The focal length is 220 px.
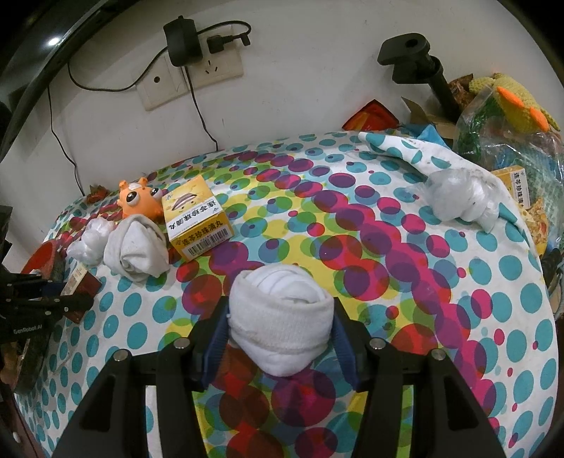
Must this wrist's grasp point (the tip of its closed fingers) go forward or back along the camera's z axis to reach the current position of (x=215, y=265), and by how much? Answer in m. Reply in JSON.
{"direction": "forward", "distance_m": 0.040}

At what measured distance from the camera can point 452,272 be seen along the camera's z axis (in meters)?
0.119

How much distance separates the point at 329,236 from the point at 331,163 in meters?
0.115

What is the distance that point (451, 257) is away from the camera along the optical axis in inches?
4.99

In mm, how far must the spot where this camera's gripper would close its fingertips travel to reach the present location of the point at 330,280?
37

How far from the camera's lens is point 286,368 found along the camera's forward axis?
9.1cm

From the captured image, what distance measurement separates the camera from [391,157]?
226 mm

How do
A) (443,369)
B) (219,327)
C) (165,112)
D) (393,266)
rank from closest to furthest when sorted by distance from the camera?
(443,369)
(219,327)
(393,266)
(165,112)

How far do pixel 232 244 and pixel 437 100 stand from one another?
0.398 metres

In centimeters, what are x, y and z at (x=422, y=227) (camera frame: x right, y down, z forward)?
(11.9, -1.3, 15.1)

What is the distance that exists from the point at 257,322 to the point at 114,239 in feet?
0.523

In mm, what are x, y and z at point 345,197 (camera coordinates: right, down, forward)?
(63, -43, 192)

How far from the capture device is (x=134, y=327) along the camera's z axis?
0.142m

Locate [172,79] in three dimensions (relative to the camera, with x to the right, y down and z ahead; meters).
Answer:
(-0.156, -0.243, 0.222)

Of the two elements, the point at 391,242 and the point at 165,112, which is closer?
the point at 391,242

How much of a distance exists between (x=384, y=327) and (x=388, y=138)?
0.196m

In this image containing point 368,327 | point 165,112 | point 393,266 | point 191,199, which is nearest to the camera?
point 368,327

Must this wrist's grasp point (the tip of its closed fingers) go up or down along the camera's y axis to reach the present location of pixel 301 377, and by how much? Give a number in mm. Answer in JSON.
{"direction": "down", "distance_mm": 37}

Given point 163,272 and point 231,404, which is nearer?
point 231,404

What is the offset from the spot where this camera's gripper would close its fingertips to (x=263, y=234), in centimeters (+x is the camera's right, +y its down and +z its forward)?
(-1.3, -4.4, 5.2)

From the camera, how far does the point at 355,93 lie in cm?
25.3

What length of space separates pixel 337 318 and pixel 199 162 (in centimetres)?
31.3

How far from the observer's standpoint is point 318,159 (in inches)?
9.76

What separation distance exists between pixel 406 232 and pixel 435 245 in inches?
1.04

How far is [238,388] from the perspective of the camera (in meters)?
0.104

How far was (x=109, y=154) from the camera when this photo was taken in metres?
0.307
